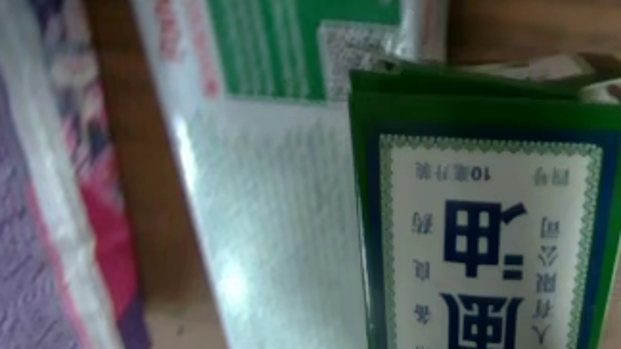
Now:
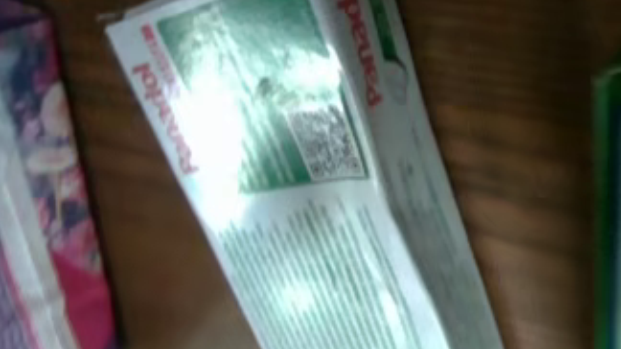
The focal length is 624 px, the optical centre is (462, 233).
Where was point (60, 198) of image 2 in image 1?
[85, 118]
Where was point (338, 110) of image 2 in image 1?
moved
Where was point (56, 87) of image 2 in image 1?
out of view
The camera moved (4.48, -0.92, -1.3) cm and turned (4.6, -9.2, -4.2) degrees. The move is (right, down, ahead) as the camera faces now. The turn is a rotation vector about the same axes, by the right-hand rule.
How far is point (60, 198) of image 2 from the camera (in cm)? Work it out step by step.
Same point in image 1: (85, 118)
Lens distortion: small
Corrected for the turn = (85, 118) rotated by (-4.6, 9.2, 4.2) degrees = (221, 155)
Shift in x = 221 - 60 = 161 px
Pixels from centre = 221 - 462 = -241 px
Depth = (focal length × move right - pixels from centre × move ahead) / shift = (624 × 4.48 - (-241) × (-1.3)) / 161 = (2795.52 - 313.3) / 161 = 2482.22 / 161 = 15.4 cm
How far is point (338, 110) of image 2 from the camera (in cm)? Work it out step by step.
Same point in image 1: it moved, so can't triangulate
Estimated depth ≈ 10.1 cm
